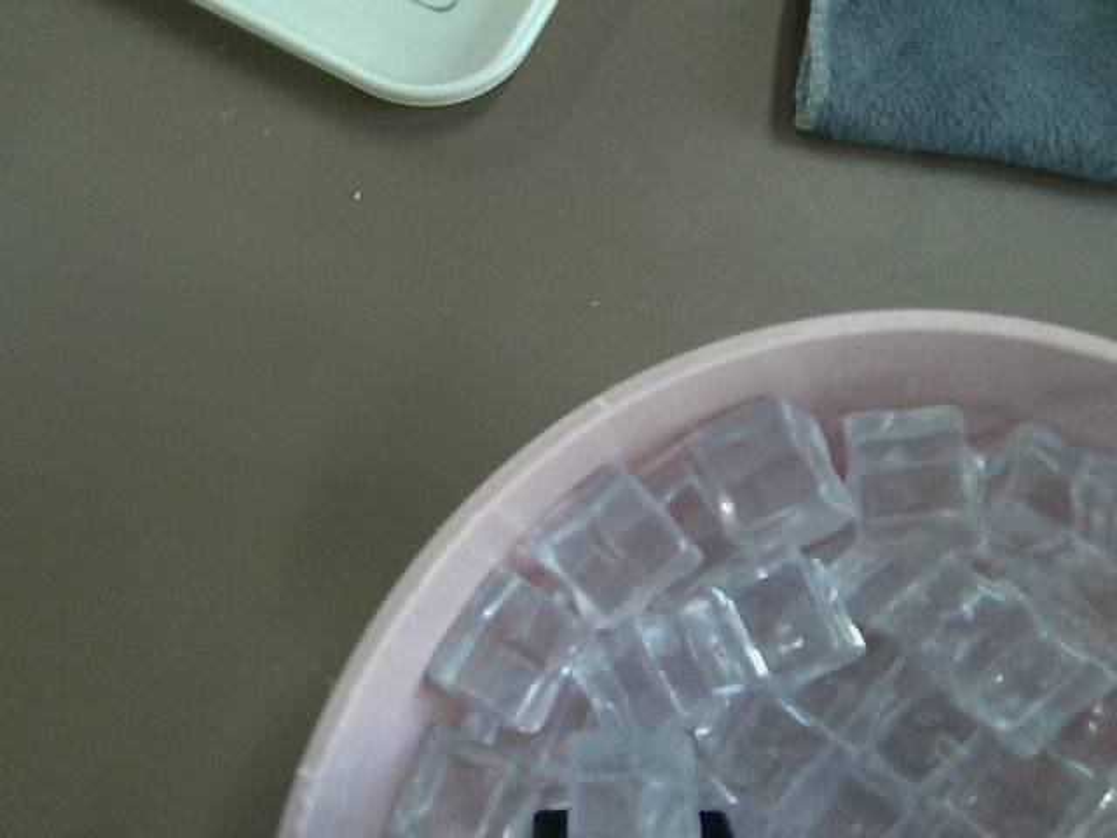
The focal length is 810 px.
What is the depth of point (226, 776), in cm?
20.3
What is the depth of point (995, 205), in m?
0.241
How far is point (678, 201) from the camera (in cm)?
23.7
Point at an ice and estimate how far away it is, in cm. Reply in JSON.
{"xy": [501, 655], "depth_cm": 16.1}
